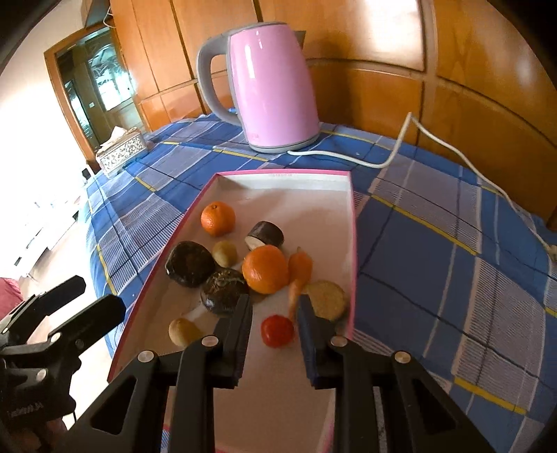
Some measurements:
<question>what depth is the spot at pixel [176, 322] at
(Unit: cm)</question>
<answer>16</answer>
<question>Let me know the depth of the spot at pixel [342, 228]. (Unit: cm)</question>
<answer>22</answer>
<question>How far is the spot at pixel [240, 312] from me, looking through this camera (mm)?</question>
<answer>101</answer>
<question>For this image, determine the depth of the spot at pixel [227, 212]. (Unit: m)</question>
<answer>0.23</answer>
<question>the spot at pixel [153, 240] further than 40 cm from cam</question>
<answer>No.</answer>
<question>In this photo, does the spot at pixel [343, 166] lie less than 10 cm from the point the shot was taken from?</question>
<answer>No.</answer>
